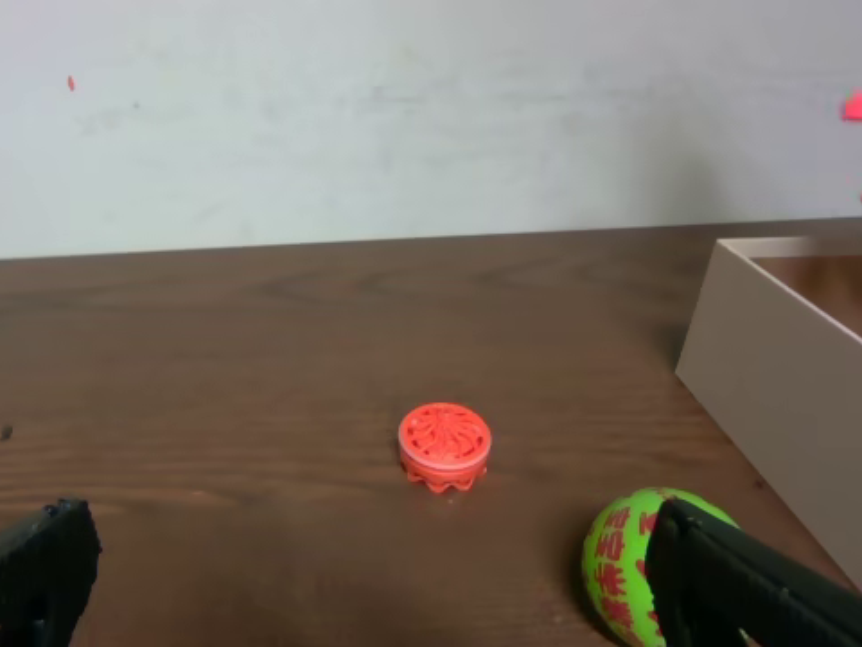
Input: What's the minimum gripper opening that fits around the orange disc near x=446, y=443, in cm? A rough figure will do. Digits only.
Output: 5
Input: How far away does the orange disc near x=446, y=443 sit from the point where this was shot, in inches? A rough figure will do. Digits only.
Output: 13
